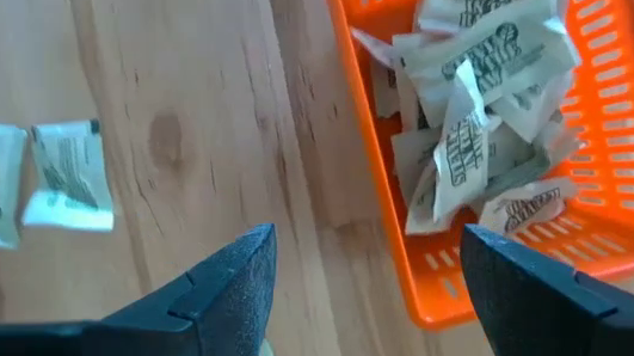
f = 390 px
### Check whether the orange bin @ column 617, row 212 sits less than 320 millimetres away from the jaw tips. (yes/no)
Yes

